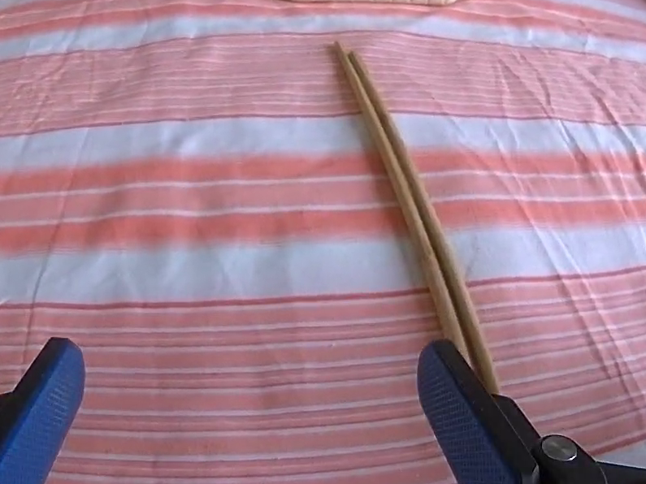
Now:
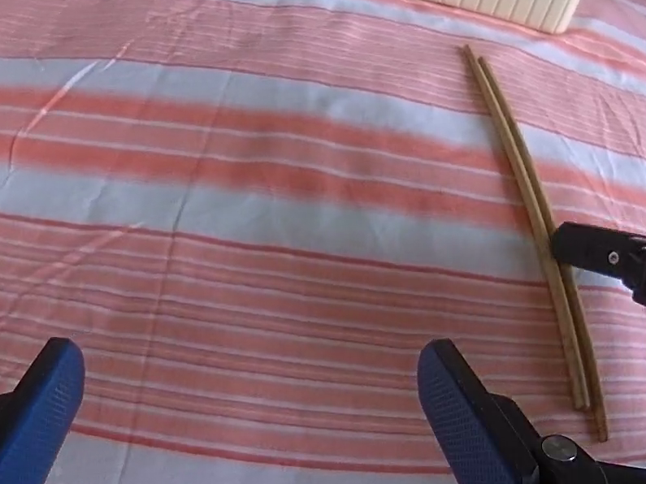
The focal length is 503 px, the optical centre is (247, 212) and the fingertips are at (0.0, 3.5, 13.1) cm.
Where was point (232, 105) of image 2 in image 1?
[87, 163]
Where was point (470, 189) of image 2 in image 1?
[336, 200]
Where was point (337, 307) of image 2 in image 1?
[187, 354]
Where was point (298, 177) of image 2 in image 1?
[147, 226]
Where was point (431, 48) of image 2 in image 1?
[298, 53]
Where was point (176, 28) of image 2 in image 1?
[40, 93]
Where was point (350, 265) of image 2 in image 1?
[199, 309]
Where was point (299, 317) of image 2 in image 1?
[149, 371]
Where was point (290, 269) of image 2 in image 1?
[139, 323]
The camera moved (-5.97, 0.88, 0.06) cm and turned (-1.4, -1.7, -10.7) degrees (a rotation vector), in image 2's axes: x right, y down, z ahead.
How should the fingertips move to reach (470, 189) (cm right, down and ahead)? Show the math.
Same point in image 1: (336, 200)
Lens distortion: too large to triangulate
Estimated depth ≈ 22.5 cm
Right of the camera ≈ 10.7 cm
Down from the camera ≈ -1.1 cm
Offset = (right, down, depth) − fingertips = (10.7, -1.1, 22.5) − (0.0, 3.5, 13.1) = (10.7, -4.6, 9.4) cm
Between the fingers? no
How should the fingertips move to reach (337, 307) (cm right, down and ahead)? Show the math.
Same point in image 1: (187, 354)
Lens distortion: small
Corrected for the turn = (187, 354) rotated by (1.4, 1.7, 10.7) degrees = (178, 328)
Parallax in x = 178 − 337 = -159 px
Pixels from centre = 178 − 247 = -69 px
Depth = (focal length × move right − pixels from centre × move ahead) ÷ parallax = (503 × (-5.97) − (-69) × 0.06) ÷ (-159) = (-3002.91 − (-4.14)) ÷ (-159) = -2998.77 ÷ (-159) = 18.9 cm
Right of the camera ≈ 3.5 cm
Down from the camera ≈ 3.7 cm
Offset = (right, down, depth) − fingertips = (3.5, 3.7, 18.9) − (0.0, 3.5, 13.1) = (3.5, 0.2, 5.8) cm
Between the fingers? no
